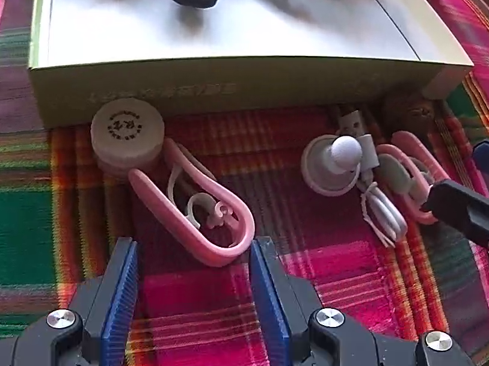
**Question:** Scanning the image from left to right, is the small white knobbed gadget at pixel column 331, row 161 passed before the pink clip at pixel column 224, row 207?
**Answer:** No

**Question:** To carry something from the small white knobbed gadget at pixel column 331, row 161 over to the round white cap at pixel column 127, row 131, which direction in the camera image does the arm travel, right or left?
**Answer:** Left

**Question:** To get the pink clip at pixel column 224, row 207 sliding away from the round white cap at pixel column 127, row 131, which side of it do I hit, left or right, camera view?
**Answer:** Left

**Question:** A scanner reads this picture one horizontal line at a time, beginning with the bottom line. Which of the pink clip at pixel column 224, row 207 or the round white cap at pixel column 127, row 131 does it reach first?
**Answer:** The pink clip

